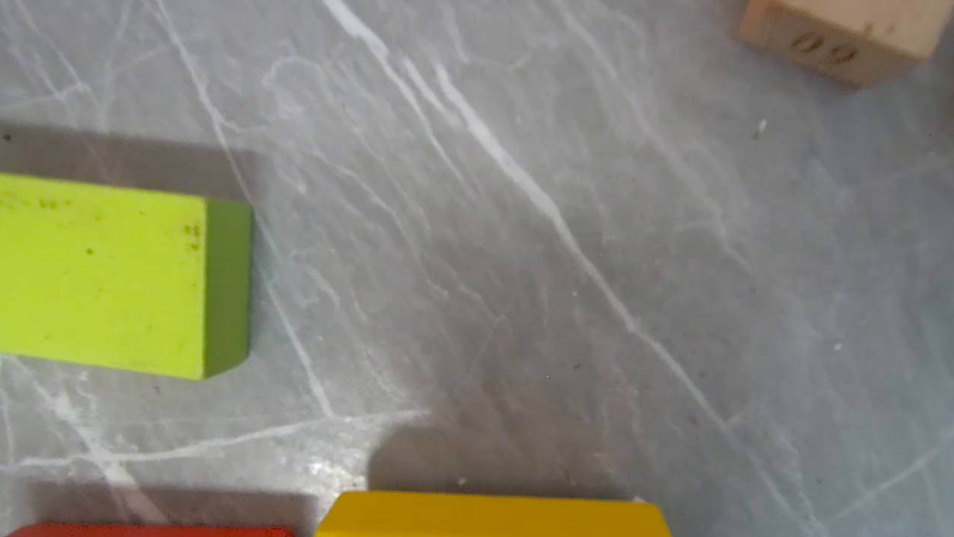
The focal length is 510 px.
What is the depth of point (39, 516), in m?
0.11
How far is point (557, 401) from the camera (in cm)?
10.1
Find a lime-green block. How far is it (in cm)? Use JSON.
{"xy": [80, 273], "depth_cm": 8.9}
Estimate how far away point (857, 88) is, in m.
0.09
